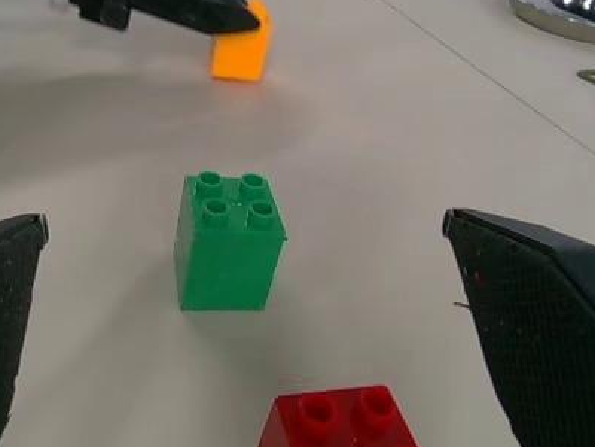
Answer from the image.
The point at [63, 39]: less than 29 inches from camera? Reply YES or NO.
YES
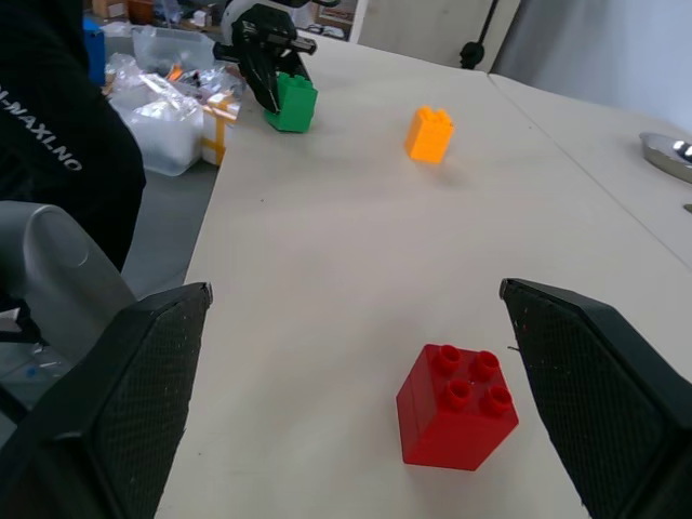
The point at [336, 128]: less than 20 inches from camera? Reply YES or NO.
YES
